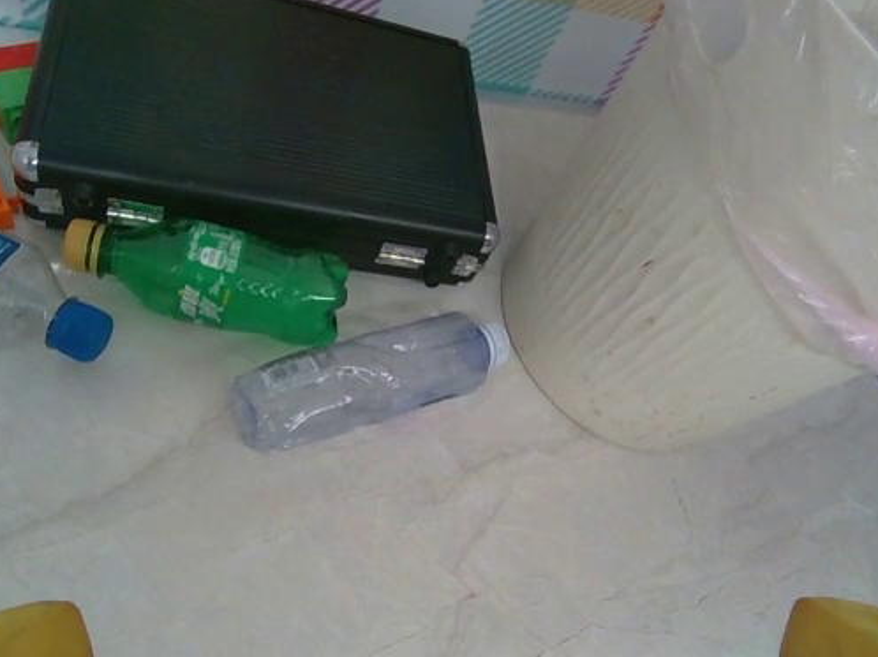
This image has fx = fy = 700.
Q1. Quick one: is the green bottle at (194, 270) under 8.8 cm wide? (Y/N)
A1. Y

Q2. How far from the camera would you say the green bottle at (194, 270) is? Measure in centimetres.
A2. Looks like 38.7 cm.

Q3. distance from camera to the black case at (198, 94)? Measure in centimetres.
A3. About 43.4 cm.

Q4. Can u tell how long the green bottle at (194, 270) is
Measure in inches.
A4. Approximately 6.2 in.

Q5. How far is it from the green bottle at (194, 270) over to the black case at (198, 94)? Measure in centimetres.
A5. 12.9 cm or so.

